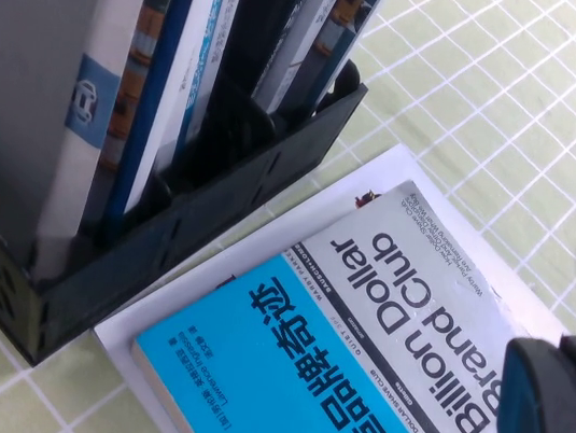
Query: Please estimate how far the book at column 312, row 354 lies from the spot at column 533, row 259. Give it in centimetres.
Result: 24.4 cm
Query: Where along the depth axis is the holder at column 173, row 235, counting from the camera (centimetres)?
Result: 38.2 cm
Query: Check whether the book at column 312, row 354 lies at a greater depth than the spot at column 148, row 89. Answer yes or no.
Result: yes
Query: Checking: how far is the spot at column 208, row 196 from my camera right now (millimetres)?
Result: 375 mm
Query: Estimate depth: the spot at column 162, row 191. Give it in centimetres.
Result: 35.7 cm
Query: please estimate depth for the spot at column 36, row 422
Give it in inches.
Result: 14.7 in
